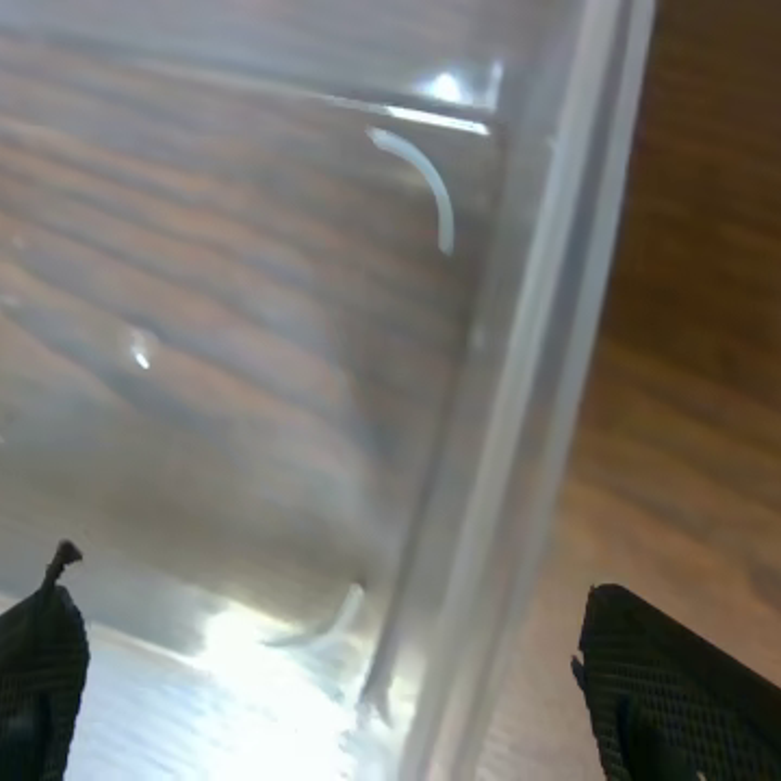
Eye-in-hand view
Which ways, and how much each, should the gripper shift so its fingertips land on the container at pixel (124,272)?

Left by 5.9 centimeters, up by 1.8 centimeters and forward by 12.4 centimeters

